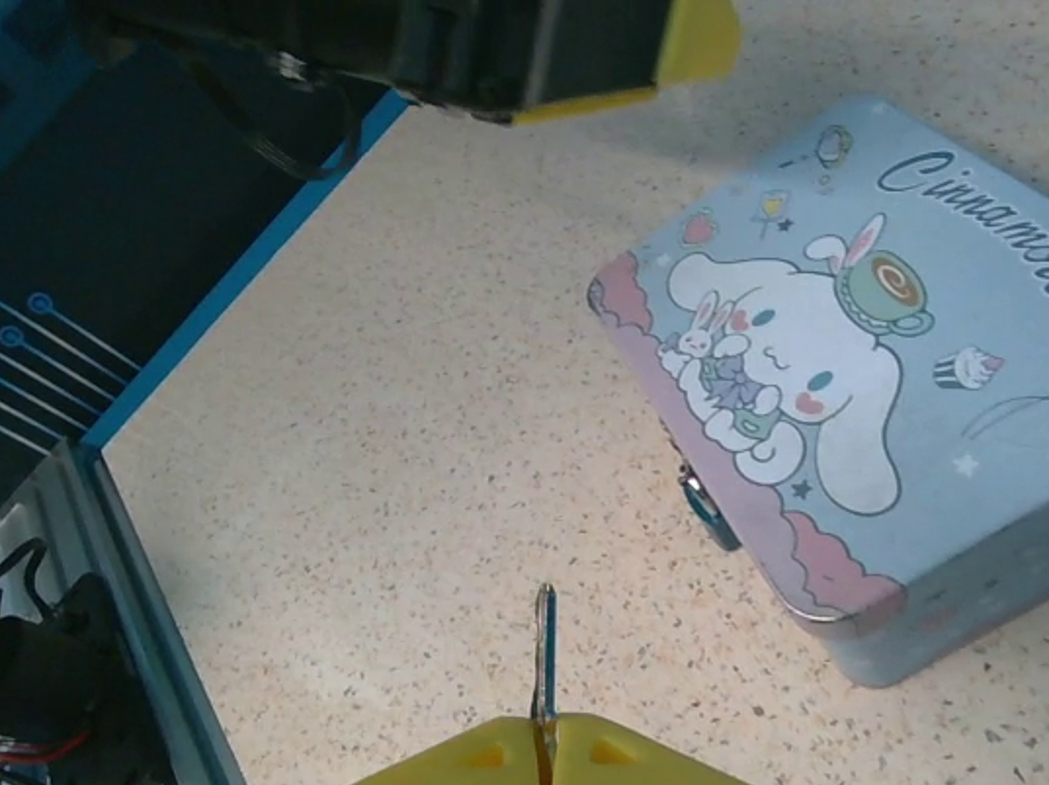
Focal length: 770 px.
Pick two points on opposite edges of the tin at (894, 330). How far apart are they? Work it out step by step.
True size: about 18.1 cm
Opposite edges: (791, 142), (1042, 599)
Size in pixels = sqrt((1042 - 791)^2 + (599 - 142)^2) = 521 px
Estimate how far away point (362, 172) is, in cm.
64.5
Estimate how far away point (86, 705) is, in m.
0.434
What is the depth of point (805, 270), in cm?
25.4
